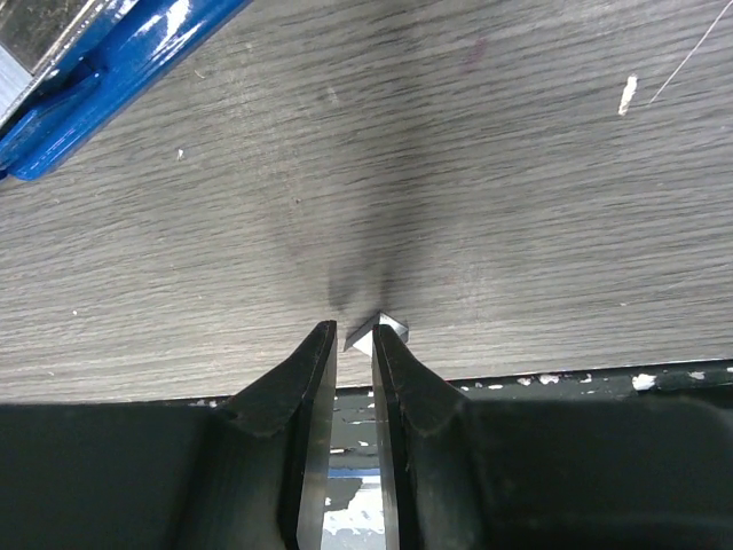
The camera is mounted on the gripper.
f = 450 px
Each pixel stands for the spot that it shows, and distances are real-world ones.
how far point column 260, row 382 from point column 422, row 387
Roughly is fine. Tell me briefly.
Somewhere around 3 cm.
Is it point column 422, row 387 or point column 625, row 306 that's closer to the camera? Tell me briefly.
Point column 422, row 387 is closest.
Tell me: point column 84, row 280 or point column 52, row 167, which is nearer the camera? Tell me briefly.
Looks like point column 52, row 167.
Please report the distance between the lens and point column 188, row 379. Roughly is fine. Tell me briefly.
Maybe 19 cm.
For this photo, is point column 75, row 160 or point column 260, row 382 closer to the camera? Tell me briefly.
Point column 260, row 382 sits closer.
distance point column 52, row 167 and point column 84, row 280
Roughly is fine. Tell me briefly.
5 cm or so.
